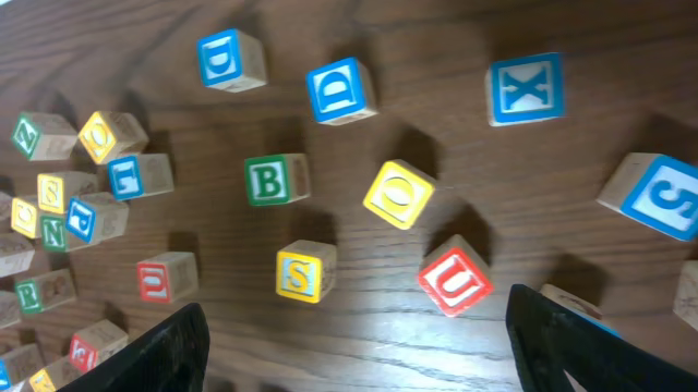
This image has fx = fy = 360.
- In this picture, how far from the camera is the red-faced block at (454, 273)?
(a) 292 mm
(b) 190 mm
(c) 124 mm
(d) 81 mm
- (b) 190 mm
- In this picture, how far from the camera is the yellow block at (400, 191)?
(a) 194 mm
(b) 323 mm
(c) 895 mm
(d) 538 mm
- (a) 194 mm
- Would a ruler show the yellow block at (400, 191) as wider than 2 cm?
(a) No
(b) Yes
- (b) Yes
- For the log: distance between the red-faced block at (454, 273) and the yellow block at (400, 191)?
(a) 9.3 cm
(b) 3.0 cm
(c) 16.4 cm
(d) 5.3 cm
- (d) 5.3 cm
